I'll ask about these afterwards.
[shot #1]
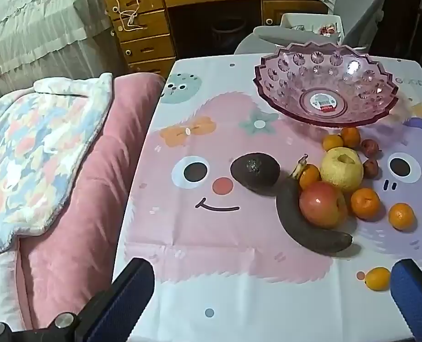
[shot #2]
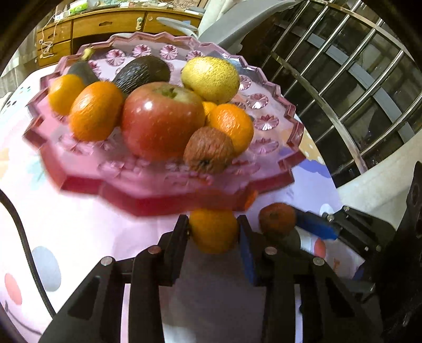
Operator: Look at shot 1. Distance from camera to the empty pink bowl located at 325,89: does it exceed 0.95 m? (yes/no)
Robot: no
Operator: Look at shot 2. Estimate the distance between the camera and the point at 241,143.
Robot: roughly 0.118 m
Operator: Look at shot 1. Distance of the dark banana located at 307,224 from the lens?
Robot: roughly 0.359 m
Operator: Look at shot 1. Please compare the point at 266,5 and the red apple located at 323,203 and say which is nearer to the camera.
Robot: the red apple located at 323,203
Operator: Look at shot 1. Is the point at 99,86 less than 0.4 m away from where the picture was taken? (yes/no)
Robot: no
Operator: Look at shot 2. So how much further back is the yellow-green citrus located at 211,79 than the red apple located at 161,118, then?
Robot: roughly 0.052 m
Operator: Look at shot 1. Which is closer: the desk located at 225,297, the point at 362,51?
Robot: the desk located at 225,297
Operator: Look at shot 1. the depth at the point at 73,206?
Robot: roughly 0.673 m
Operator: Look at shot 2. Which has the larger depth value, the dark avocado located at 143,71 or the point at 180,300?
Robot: the dark avocado located at 143,71
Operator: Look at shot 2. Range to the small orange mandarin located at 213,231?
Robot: roughly 0.099 m
